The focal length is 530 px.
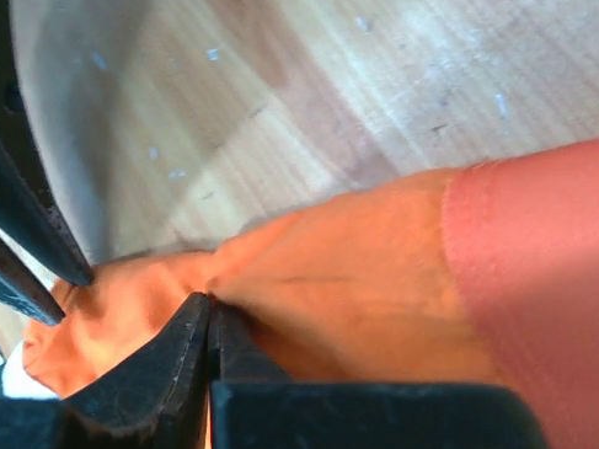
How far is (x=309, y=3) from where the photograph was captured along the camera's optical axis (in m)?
0.12

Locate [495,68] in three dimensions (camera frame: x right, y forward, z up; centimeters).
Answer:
(3.4, 10.0, 2.8)

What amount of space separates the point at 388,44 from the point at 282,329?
0.210ft

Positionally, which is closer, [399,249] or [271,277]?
[399,249]

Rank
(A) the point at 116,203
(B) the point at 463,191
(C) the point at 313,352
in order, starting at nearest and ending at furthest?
(B) the point at 463,191 → (C) the point at 313,352 → (A) the point at 116,203

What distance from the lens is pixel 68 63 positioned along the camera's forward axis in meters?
0.18

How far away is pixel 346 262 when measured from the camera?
104 millimetres

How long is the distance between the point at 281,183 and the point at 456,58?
0.05 m

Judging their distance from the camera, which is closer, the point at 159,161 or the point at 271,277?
the point at 271,277

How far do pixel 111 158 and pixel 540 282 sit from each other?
144mm

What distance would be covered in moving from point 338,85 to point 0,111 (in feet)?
0.31

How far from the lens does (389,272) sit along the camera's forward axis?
0.10 metres

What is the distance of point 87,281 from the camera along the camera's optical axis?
0.612 ft

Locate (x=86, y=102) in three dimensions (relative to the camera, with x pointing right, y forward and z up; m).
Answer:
(-0.075, 0.180, 0.043)

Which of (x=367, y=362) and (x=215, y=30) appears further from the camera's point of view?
(x=215, y=30)

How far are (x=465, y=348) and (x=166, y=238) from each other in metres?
0.11

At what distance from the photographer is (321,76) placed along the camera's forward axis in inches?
4.79

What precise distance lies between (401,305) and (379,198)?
0.02 metres

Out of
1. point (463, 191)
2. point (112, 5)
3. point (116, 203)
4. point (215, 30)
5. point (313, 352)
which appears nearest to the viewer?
point (463, 191)

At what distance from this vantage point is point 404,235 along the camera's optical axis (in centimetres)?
9.4

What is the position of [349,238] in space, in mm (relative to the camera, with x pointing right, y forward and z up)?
(9, 103, -3)

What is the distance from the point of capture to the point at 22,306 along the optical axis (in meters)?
0.17

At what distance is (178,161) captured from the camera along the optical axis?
0.16 metres
